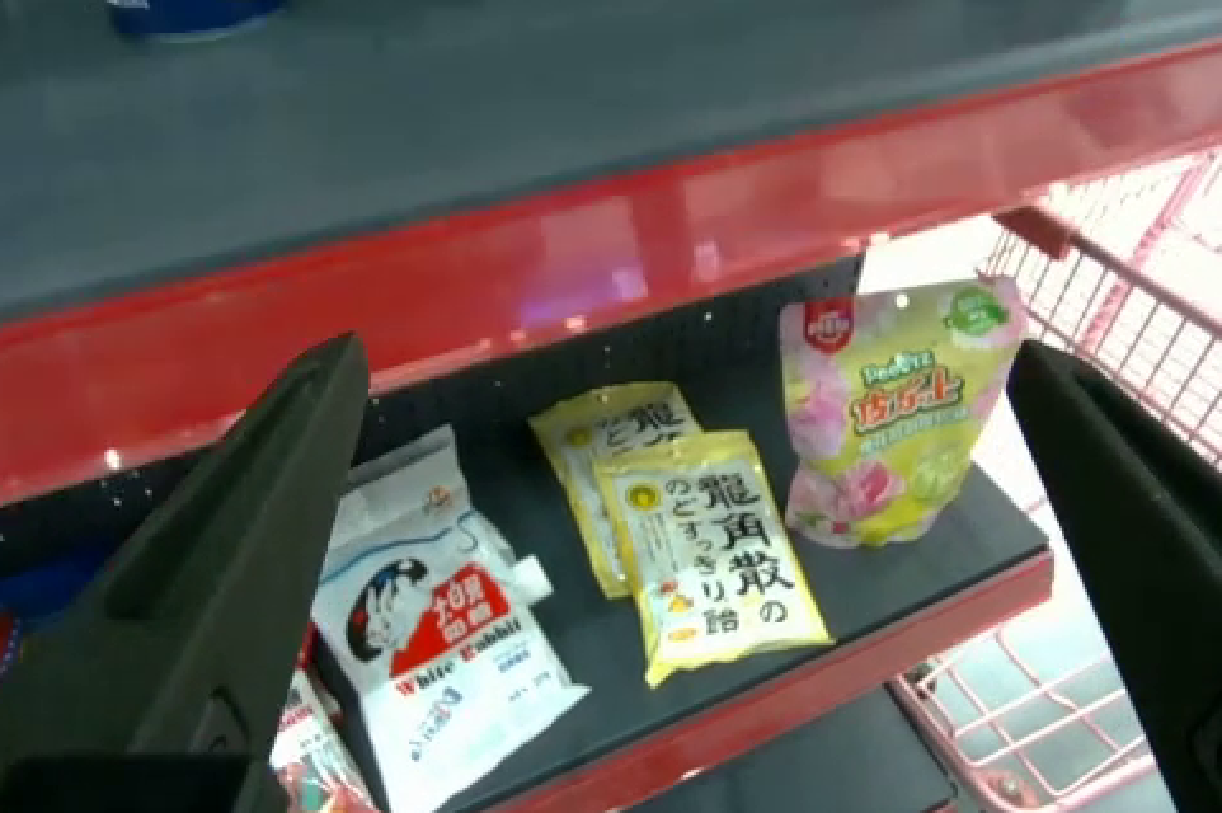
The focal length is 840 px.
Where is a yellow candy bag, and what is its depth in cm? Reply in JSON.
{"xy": [715, 570], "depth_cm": 59.9}
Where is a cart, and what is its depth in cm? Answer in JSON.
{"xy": [1200, 308], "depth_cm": 52.1}
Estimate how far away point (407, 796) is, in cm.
50.8
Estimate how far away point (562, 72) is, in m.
0.280
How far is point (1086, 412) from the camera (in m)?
0.110
